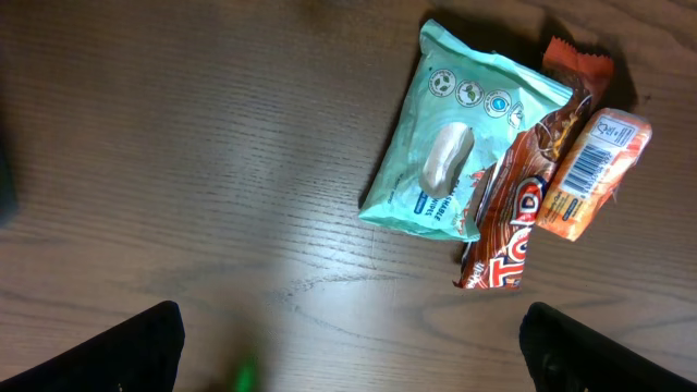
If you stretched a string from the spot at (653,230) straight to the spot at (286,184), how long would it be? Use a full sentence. The real-world distance between the spot at (653,230) and the spot at (286,184) is approximately 27.9 cm.
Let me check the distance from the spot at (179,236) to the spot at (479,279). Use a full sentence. The distance of the spot at (179,236) from the spot at (479,279) is about 21.8 cm.
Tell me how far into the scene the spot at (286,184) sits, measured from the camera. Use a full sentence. From where the picture was taken, the spot at (286,184) is about 24.0 cm away.
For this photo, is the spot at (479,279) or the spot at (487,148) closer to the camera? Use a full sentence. Comparing how far the spot at (479,279) and the spot at (487,148) are from the camera, the nearer is the spot at (487,148).
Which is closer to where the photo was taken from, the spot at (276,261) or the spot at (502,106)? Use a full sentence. Between the spot at (276,261) and the spot at (502,106), the lens is nearest to the spot at (502,106).
